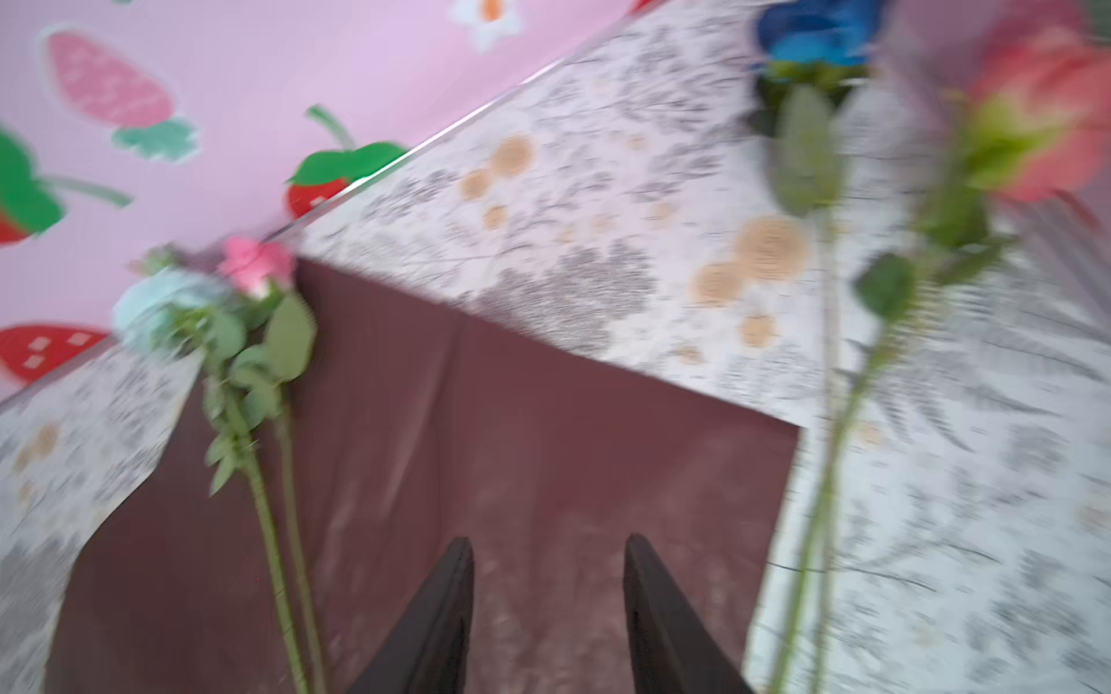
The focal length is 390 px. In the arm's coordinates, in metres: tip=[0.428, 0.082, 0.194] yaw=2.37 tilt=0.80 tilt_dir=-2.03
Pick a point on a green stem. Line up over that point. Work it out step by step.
Green stem: at (318, 111)
Where the gripper would land: (625, 496)
Gap right in the picture ≈ -0.243 m
Gap up in the picture ≈ 0.297 m
Picture right, in the arm's axes = (cos(yaw), sin(yaw)) = (cos(2.37), sin(2.37)) = (-0.717, 0.697)
Picture up, in the arm's axes = (-sin(yaw), cos(yaw)) = (-0.697, -0.717)
Move = gap right × picture right + gap up × picture up = -0.243 × (-0.717, 0.697) + 0.297 × (-0.697, -0.717) = (-0.033, -0.382) m
New position = tip + move = (0.428, 0.082) + (-0.033, -0.382) = (0.395, -0.300) m
Distance to move = √((-0.033)² + (-0.382)²) = 0.383 m
Lined up before the move (within 0.02 m)? 0.383 ≥ 0.02, so no
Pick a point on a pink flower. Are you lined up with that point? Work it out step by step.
Pink flower: at (256, 264)
Where the gripper would land: (625, 496)
Gap right in the picture ≈ -0.308 m
Gap up in the picture ≈ 0.178 m
Picture right, in the arm's axes = (cos(yaw), sin(yaw)) = (cos(2.37), sin(2.37)) = (-0.717, 0.697)
Picture up, in the arm's axes = (-sin(yaw), cos(yaw)) = (-0.697, -0.717)
Move = gap right × picture right + gap up × picture up = -0.308 × (-0.717, 0.697) + 0.178 × (-0.697, -0.717) = (0.097, -0.342) m
New position = tip + move = (0.428, 0.082) + (0.097, -0.342) = (0.525, -0.260) m
Distance to move = √(0.097² + (-0.342)²) = 0.355 m
Lined up (within 0.02 m)? 0.355 ≥ 0.02, so no
